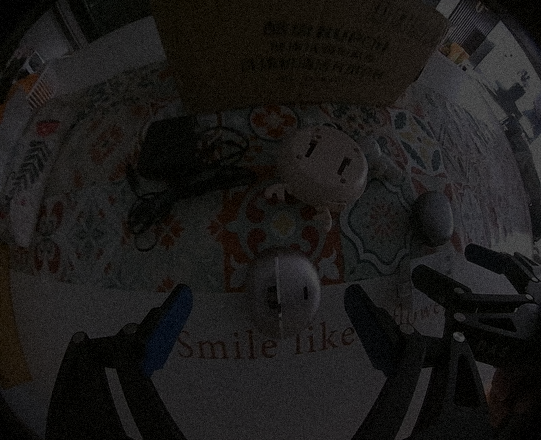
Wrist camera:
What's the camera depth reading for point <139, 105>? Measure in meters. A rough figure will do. About 0.17 m.
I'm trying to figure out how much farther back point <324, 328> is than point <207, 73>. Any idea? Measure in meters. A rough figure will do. About 0.03 m.
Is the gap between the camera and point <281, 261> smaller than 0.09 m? No.
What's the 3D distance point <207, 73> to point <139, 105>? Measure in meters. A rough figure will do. About 0.12 m.
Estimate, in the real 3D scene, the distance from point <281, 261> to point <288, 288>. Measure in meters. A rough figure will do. About 0.02 m.
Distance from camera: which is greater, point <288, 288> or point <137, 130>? Point <137, 130>.
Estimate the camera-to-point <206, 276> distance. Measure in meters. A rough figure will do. About 0.15 m.
